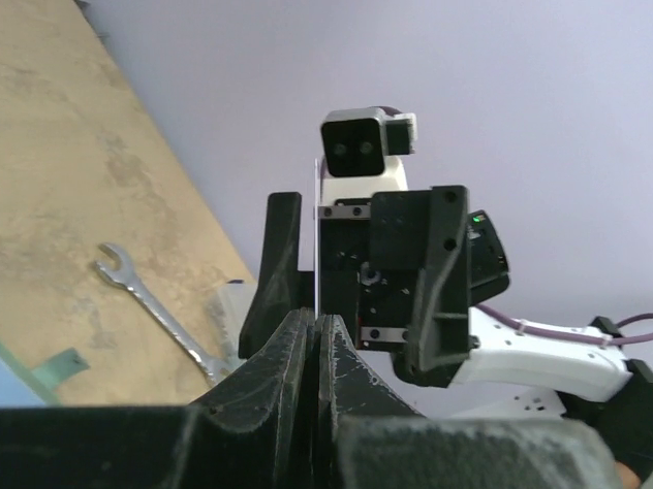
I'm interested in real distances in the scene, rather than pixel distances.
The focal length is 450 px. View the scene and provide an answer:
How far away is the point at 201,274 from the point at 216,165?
237 mm

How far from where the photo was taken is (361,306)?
27.8cm

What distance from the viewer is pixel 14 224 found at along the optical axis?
402 mm

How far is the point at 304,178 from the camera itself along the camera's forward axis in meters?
0.765

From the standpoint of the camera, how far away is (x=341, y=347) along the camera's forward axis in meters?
0.107

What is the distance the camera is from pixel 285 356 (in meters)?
0.100

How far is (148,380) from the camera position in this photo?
451 mm

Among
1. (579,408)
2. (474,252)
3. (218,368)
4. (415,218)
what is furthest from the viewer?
(218,368)

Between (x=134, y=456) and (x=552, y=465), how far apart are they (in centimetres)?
2.9

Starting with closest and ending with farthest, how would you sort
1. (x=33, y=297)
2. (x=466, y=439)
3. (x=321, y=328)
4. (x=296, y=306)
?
1. (x=466, y=439)
2. (x=321, y=328)
3. (x=296, y=306)
4. (x=33, y=297)

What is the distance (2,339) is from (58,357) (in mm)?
46

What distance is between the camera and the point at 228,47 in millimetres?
726

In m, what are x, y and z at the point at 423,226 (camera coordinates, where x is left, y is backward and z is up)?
(-0.057, -0.262, 0.011)

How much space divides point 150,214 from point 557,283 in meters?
0.645

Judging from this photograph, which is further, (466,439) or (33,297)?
(33,297)

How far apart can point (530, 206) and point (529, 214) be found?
0.47 inches

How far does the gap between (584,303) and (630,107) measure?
31.8 cm

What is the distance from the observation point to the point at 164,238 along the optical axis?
597mm

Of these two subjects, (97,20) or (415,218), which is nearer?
(415,218)

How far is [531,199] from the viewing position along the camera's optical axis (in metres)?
0.706

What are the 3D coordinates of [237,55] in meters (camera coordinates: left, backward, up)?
(0.145, -0.727, 0.307)

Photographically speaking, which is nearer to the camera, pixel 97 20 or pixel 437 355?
pixel 437 355

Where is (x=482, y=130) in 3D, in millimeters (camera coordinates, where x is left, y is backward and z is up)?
(-244, -693, 179)
